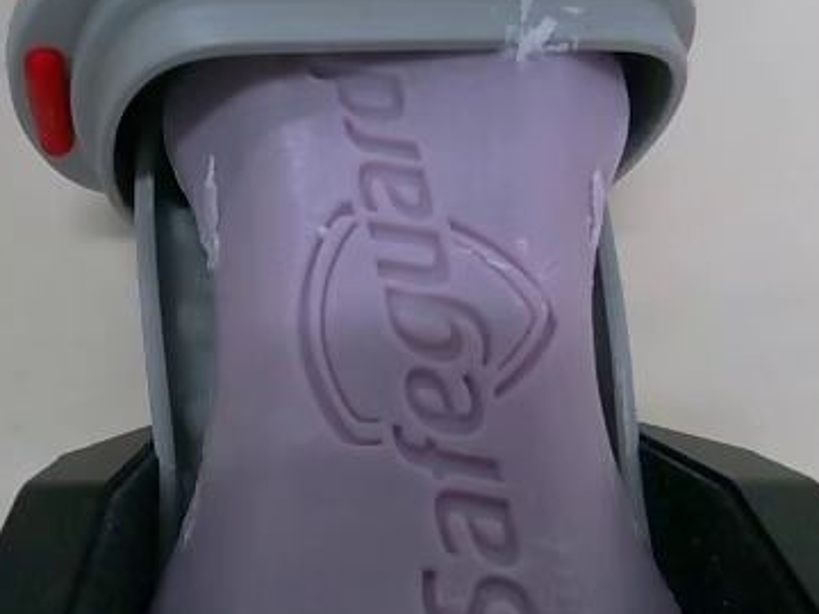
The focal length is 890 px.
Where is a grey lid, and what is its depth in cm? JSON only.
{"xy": [139, 1], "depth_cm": 8.2}
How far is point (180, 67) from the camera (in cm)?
8.9
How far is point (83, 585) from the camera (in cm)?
6.8
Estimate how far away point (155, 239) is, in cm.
9.5
